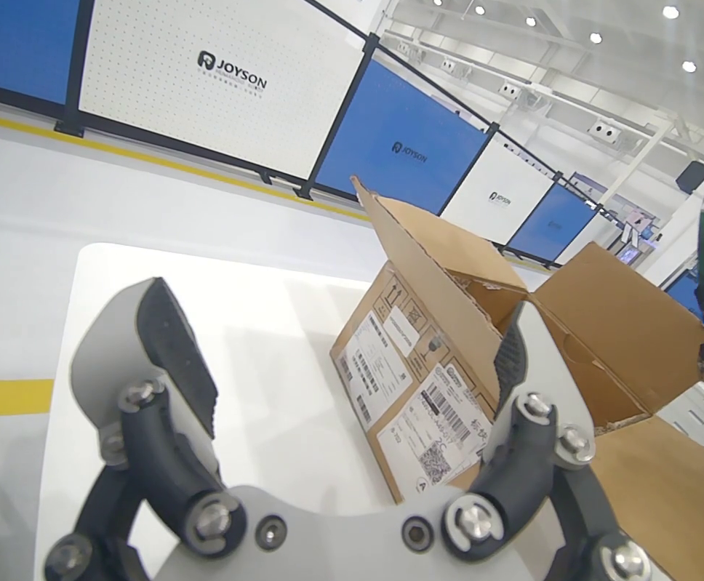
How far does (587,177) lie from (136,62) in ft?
20.248

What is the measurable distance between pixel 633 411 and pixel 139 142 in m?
2.523

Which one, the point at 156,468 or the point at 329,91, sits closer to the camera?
the point at 156,468

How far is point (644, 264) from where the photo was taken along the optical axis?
472.5 cm

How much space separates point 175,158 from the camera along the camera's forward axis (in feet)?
6.946

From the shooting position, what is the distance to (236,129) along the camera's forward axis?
215.7 centimetres

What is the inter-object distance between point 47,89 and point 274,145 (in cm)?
125.0

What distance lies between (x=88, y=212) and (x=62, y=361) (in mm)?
1450

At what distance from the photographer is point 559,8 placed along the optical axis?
15.871ft

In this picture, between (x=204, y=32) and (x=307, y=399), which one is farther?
(x=204, y=32)

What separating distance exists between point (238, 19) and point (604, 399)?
229.6 centimetres

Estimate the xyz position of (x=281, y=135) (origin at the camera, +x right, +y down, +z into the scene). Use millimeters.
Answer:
(-475, -1044, 2304)

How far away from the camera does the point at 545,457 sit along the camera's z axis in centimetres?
7.2

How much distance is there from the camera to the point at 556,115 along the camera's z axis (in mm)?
5637

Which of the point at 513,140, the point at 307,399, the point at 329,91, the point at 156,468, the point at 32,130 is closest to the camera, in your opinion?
the point at 156,468

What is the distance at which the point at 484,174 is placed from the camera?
3327 millimetres

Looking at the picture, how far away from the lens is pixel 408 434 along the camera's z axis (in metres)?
0.336

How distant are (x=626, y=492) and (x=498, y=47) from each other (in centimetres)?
748.2

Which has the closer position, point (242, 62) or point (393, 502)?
point (393, 502)

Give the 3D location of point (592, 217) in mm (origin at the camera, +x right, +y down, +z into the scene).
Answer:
(2984, -913, 4283)

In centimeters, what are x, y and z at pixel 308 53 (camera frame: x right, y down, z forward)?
(-26.6, -143.2, 204.2)

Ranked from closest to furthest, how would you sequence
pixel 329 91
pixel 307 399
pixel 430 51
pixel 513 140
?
pixel 307 399, pixel 329 91, pixel 513 140, pixel 430 51

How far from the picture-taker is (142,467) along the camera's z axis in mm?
65
